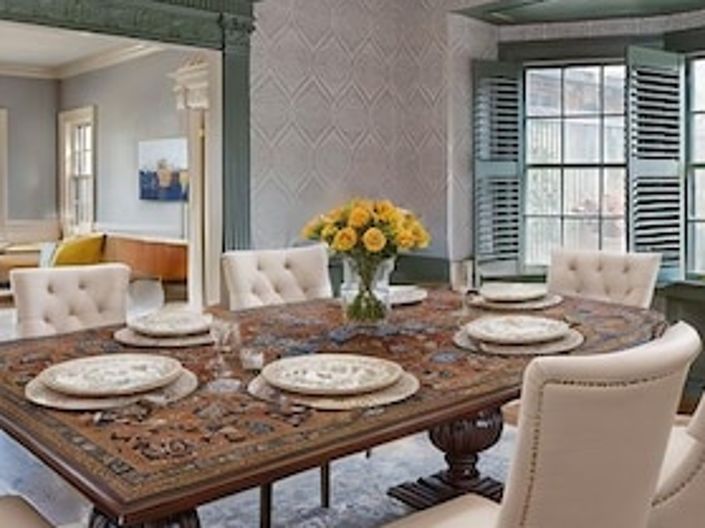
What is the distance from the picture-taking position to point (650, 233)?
14.3 ft

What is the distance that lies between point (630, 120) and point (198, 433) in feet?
11.4

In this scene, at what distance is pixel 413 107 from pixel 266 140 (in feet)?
3.27

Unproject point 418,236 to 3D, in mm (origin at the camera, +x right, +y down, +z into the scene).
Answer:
(221, -95, 2480)

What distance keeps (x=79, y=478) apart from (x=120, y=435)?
0.17 meters

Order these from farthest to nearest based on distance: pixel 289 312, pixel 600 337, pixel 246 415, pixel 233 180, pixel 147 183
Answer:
1. pixel 147 183
2. pixel 233 180
3. pixel 289 312
4. pixel 600 337
5. pixel 246 415

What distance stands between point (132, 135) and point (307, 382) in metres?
7.50

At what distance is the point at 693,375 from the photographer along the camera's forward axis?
14.3ft

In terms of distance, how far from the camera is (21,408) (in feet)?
5.96

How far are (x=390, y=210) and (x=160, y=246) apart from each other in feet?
20.2

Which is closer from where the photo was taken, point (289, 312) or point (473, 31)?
point (289, 312)

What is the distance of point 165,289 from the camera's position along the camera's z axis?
8357mm

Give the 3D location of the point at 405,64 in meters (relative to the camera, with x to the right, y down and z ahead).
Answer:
(0.35, -1.27, 4.76)

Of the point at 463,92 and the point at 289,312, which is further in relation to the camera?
the point at 463,92

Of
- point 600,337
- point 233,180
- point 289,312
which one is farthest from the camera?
point 233,180

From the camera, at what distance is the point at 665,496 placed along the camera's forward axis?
183 centimetres

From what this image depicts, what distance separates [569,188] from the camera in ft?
15.4

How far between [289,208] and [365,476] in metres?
1.65

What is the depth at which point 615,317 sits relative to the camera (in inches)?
106

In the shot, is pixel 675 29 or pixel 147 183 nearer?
pixel 675 29

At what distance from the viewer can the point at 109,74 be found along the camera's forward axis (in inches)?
362

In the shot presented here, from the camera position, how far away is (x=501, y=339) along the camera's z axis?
2255mm

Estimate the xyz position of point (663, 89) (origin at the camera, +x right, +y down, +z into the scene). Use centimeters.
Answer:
(185, -103, 430)
